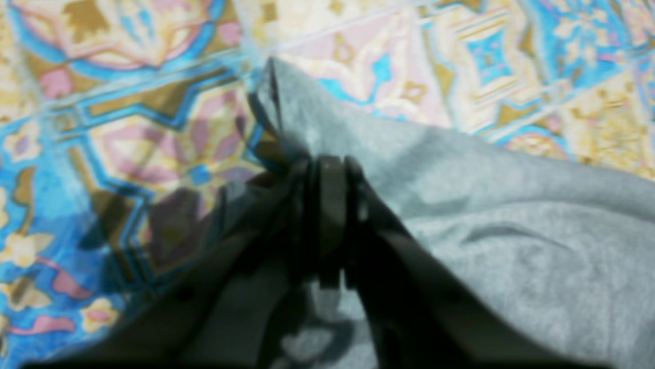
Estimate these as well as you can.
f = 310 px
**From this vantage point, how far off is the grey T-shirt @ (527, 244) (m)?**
Somewhere near 0.181 metres.

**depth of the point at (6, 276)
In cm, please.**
Somewhere near 11.4 centimetres.

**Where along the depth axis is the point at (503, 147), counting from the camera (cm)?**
Estimated at 17.7 centimetres.

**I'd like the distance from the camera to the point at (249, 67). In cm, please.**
I'd estimate 14.7 centimetres.

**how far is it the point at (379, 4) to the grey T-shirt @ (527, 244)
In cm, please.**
About 15.9 centimetres apart.

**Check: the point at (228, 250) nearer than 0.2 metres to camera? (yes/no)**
Yes

